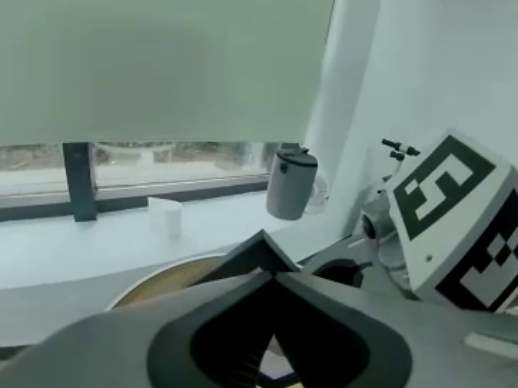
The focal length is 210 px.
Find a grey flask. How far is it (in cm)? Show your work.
Position in the image: (294, 183)
Edges: (270, 178), (313, 186)
Size in pixels = sqrt((313 - 270)^2 + (186 - 178)^2) = 44 px
True size: about 19.7 cm
Depth = focal length * true size / size in pixels = 210 * 19.7 / 44 = 94.0 cm
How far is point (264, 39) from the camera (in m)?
0.75
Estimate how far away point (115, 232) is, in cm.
61.5
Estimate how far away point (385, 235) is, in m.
0.12
